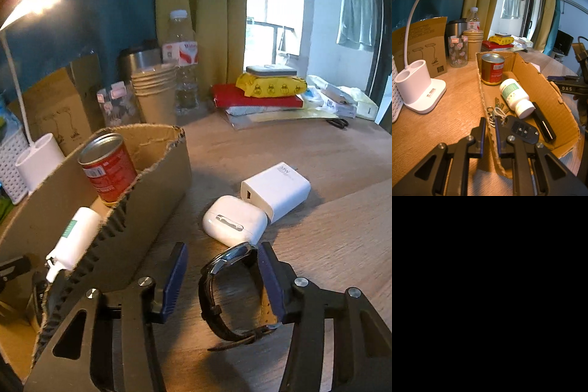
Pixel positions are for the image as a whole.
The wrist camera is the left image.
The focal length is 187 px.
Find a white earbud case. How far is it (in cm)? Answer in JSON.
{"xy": [235, 219], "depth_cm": 15.4}
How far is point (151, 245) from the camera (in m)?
0.16
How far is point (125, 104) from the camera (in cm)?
23.2
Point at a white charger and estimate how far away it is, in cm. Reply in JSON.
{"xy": [275, 190], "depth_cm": 16.6}
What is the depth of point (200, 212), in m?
0.19
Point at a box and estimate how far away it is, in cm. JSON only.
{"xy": [152, 193], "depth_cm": 13.5}
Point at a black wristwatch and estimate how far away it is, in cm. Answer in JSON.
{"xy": [225, 289], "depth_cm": 13.4}
